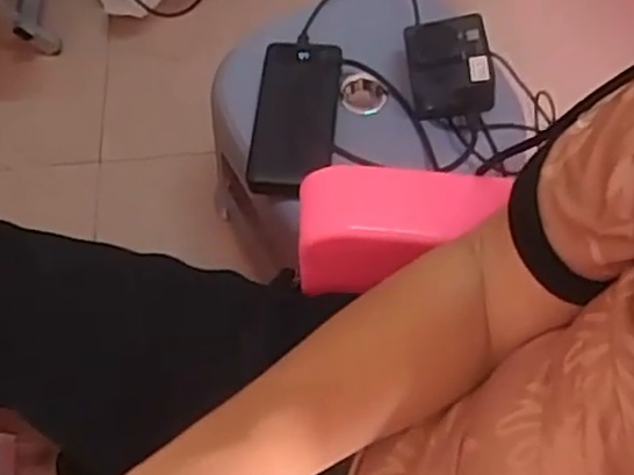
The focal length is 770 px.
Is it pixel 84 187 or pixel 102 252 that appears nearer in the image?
pixel 102 252

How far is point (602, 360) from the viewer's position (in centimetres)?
30.1

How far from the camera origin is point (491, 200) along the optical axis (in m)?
0.462

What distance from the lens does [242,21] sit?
1.160m

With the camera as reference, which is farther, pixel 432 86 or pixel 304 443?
pixel 432 86

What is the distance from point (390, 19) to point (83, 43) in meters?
0.577

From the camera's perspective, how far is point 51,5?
3.665ft

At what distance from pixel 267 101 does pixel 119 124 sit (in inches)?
18.19

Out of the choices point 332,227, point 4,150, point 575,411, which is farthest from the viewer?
point 4,150

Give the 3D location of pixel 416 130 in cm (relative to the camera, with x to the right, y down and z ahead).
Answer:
(8.9, -9.6, 69.9)

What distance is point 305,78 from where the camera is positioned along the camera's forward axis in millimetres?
711

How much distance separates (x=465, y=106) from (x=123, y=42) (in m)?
0.635

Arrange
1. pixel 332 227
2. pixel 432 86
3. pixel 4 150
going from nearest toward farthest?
pixel 332 227 < pixel 432 86 < pixel 4 150

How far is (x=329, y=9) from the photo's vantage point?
2.440ft

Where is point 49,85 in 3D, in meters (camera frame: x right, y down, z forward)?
(-0.387, -0.220, 1.108)

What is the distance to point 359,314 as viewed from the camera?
0.389 m

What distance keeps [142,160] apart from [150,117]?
0.071 m

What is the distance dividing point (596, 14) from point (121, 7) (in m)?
0.704

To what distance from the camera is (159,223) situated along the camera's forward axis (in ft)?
3.650

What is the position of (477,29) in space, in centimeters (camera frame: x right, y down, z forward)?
(14.1, -18.2, 68.2)

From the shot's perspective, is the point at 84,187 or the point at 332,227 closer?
the point at 332,227

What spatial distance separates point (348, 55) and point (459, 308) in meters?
0.424

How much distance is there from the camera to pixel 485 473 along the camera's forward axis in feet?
1.105
